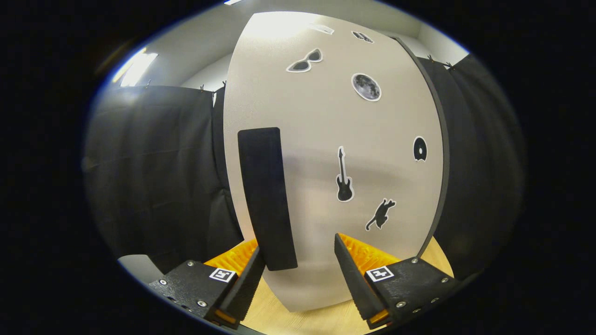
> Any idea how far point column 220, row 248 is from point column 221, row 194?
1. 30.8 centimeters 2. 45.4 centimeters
2
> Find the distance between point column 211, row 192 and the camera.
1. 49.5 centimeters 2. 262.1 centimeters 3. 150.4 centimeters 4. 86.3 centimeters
4
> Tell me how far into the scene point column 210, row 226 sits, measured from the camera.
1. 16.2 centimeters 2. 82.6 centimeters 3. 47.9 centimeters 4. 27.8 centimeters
2
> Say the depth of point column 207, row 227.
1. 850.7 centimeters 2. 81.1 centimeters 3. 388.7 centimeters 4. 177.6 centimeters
2
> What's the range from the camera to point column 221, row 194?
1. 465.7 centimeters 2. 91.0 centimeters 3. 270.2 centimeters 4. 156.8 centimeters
2
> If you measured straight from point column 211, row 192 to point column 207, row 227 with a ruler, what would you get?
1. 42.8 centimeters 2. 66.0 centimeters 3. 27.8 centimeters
3
